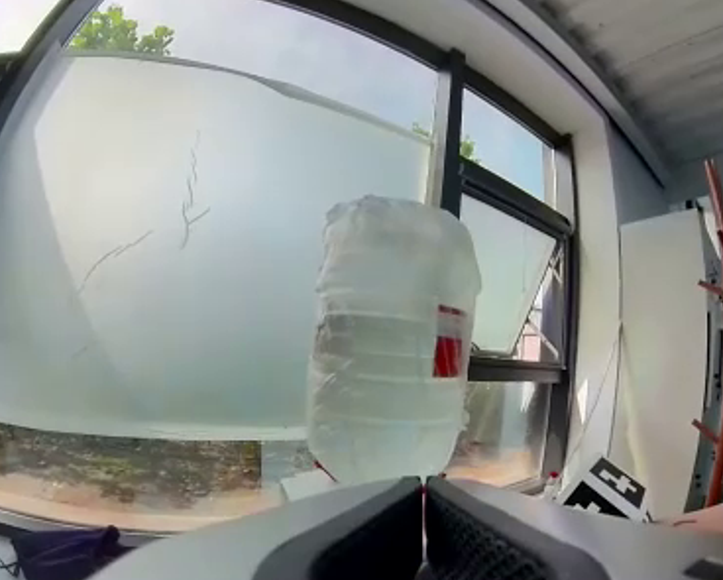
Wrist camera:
(1) how far point (690, 368) from the bottle @ (386, 339)
Give it in metres. Tell me briefly.
Solution: ~1.382 m
(2) How long would a straight line from point (372, 268) to point (651, 376) be, in metres? Tell me briefly.
Solution: It comes to 1.404 m.
(3) Is the distance from the camera to point (336, 199) greater than the distance to the bottle @ (386, 339)?
Solution: yes
(4) When you look at this photo, can you tell me which of the two, point (167, 400) or point (513, 164), is positioned farther away from the camera that took it? Tell me briefly.
Solution: Point (513, 164), I'd say.
(5) What is the distance between the camera and point (372, 268), in metres? Tell me briefly.
Solution: Approximately 0.402 m.
(6) What distance is point (417, 500) from the camera at, in metres? Tell me briefly.
Solution: It's about 0.088 m away.
